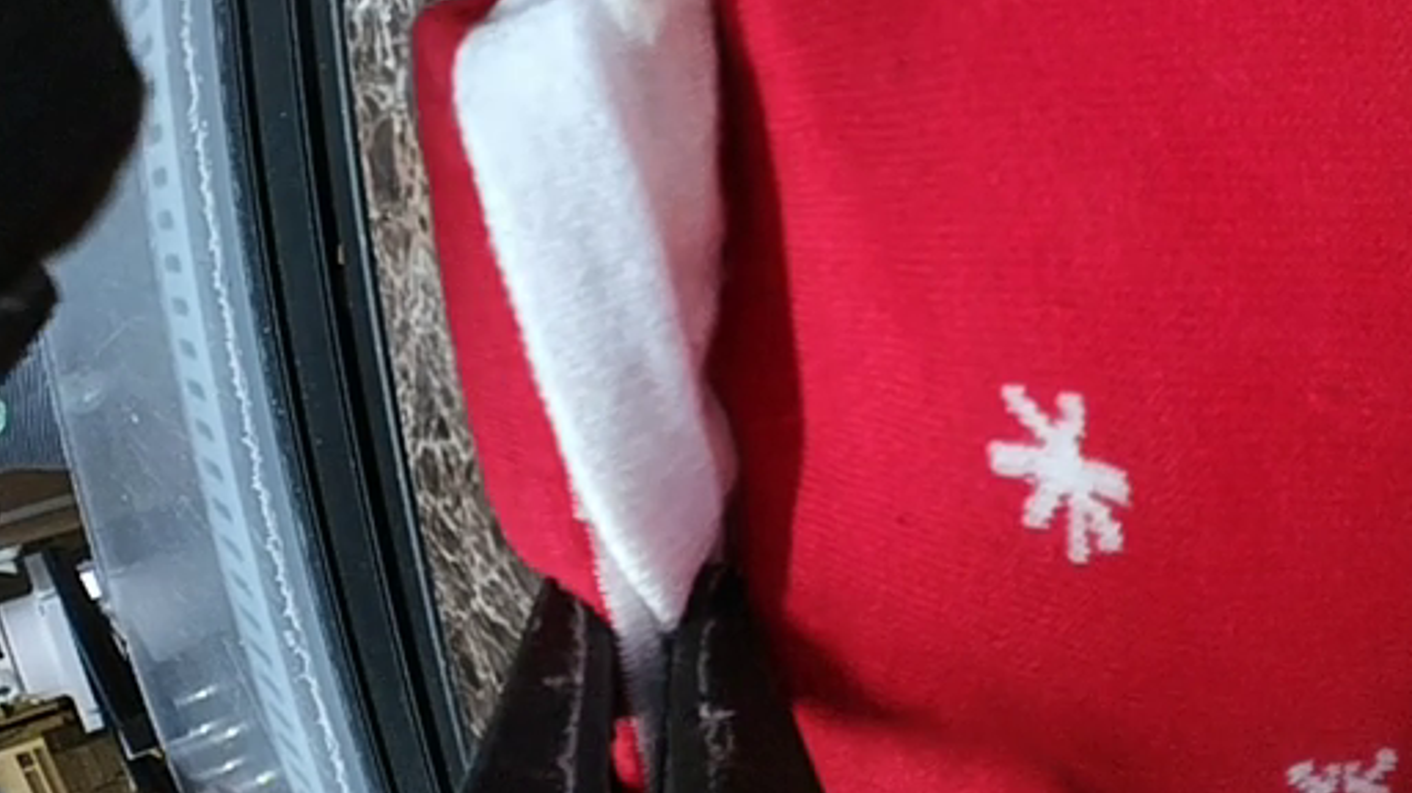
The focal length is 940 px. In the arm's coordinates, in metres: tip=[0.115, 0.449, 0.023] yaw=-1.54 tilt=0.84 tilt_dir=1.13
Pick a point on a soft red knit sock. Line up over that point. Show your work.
Soft red knit sock: at (1129, 342)
Where the gripper would land: (692, 597)
Gap right in the picture ≈ 0.036 m
Gap up in the picture ≈ 0.034 m
Picture right, in the arm's axes = (cos(yaw), sin(yaw)) = (cos(-1.54), sin(-1.54)) = (0.031, -1.000)
Picture up, in the arm's axes = (-sin(yaw), cos(yaw)) = (1.000, 0.031)
Move = gap right · picture right + gap up · picture up = 0.036 · (0.031, -1.000) + 0.034 · (1.000, 0.031) = (0.035, -0.035) m
Goal = tip + move = (0.115, 0.449) + (0.035, -0.035) = (0.150, 0.414) m
Distance to move = √(0.035² + (-0.035)²) = 0.049 m
Lined up before the move (within 0.02 m)? 0.049 ≥ 0.02, so no
